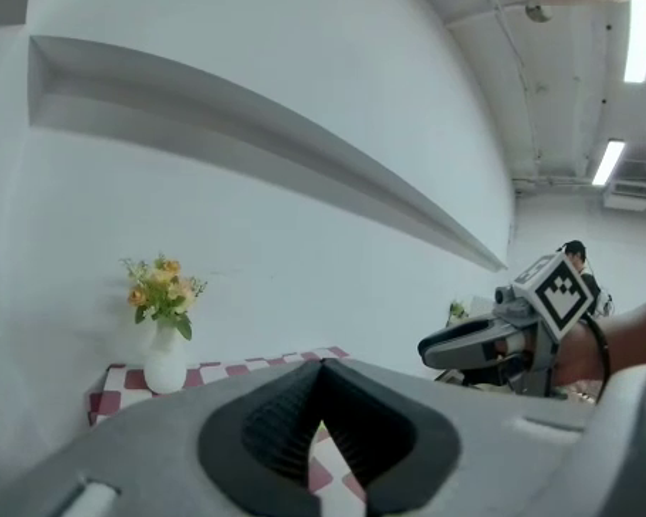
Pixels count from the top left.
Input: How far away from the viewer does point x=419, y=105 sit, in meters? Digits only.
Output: 0.836
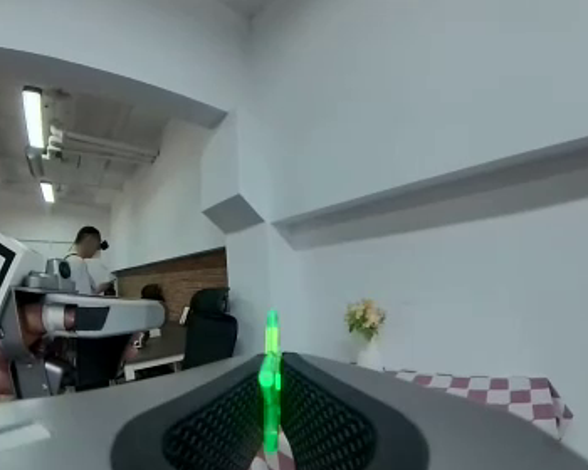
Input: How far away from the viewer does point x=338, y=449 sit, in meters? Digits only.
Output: 0.068
